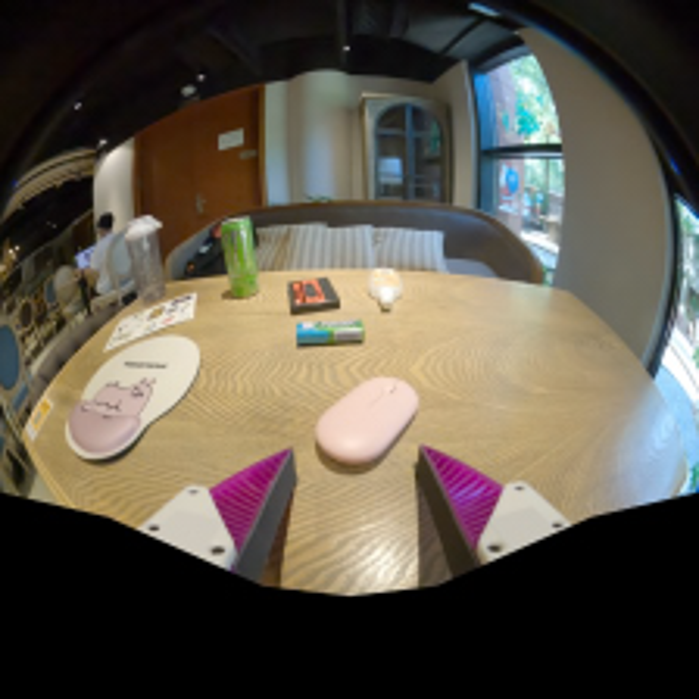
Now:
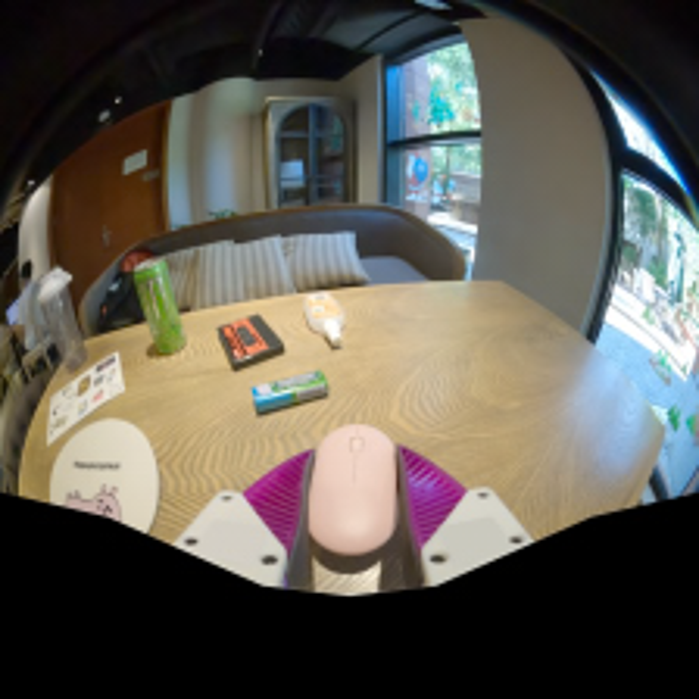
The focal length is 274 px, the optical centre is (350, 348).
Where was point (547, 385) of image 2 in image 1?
[582, 384]
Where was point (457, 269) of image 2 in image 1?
[533, 279]
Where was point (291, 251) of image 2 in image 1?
[380, 241]
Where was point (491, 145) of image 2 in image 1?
[571, 162]
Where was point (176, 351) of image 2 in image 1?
[248, 296]
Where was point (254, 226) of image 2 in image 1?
[347, 213]
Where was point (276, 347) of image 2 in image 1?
[331, 301]
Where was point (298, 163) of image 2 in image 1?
[395, 161]
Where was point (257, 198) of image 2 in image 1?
[356, 189]
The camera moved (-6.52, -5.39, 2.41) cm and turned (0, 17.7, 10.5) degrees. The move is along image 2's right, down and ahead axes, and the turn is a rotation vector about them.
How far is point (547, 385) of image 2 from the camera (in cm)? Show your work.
Same point in image 1: (582, 384)
Lens distortion: too large to triangulate
Depth by eye ≈ 31.0 cm
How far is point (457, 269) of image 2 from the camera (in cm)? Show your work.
Same point in image 1: (533, 279)
Lens distortion: too large to triangulate
Depth by eye ≈ 105.9 cm
